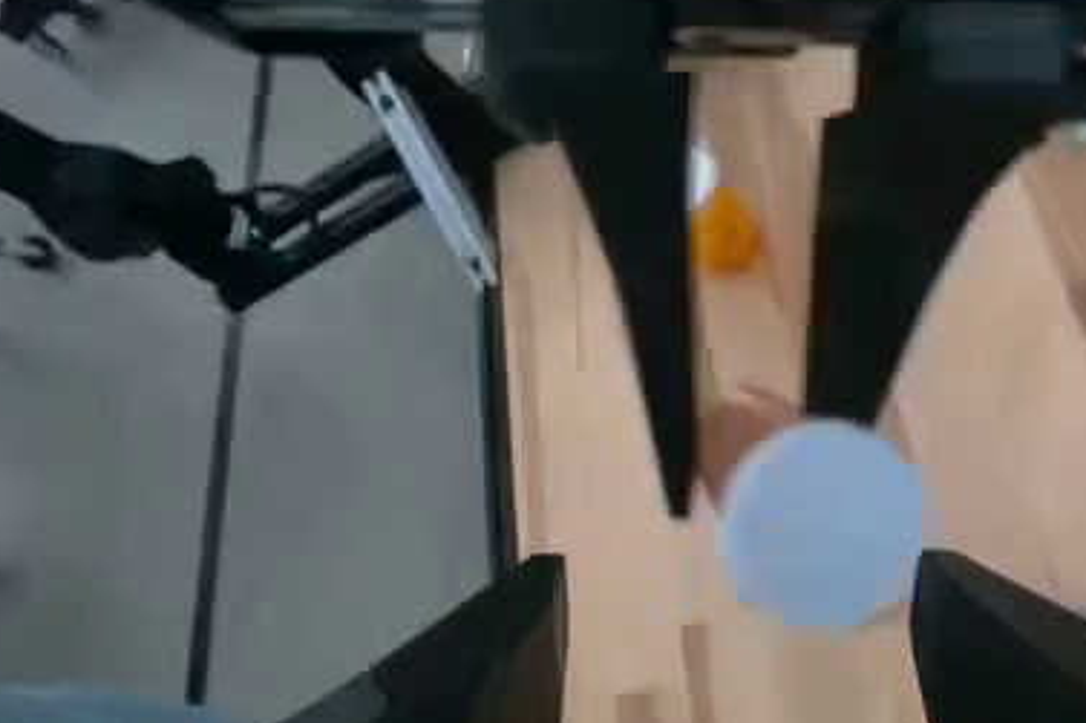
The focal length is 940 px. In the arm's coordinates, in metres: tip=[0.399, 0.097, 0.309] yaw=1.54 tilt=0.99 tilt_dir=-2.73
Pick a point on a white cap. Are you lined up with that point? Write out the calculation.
White cap: pixel (828, 496)
Spot straight below the gripper: (795, 620)
Gap right in the picture ≈ 0.007 m
Gap up in the picture ≈ 0.014 m
Picture right, in the arm's axes = (cos(yaw), sin(yaw)) = (cos(1.54), sin(1.54)) = (0.031, 1.000)
Picture up, in the arm's axes = (-sin(yaw), cos(yaw)) = (-1.000, 0.031)
Move = gap right × picture right + gap up × picture up = 0.007 × (0.031, 1.000) + 0.014 × (-1.000, 0.031) = (-0.014, 0.007) m
New position = tip + move = (0.399, 0.097) + (-0.014, 0.007) = (0.385, 0.104) m
Length of the move = √((-0.014)² + 0.007²) = 0.016 m
Lined up (within 0.02 m)? 0.016 < 0.02, so yes
